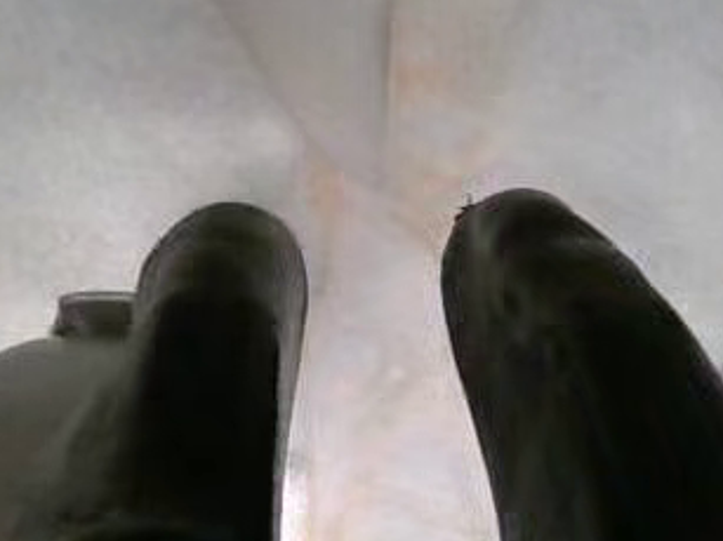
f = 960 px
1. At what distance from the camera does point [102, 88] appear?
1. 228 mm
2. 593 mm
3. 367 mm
2
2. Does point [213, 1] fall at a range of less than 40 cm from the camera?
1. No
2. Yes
1
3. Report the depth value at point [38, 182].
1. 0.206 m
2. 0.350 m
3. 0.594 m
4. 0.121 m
3
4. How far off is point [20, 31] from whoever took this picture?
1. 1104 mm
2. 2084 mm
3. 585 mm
3
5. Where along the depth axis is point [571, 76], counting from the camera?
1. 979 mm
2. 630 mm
2
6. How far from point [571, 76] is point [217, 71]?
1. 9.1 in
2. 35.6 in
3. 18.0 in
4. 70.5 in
1
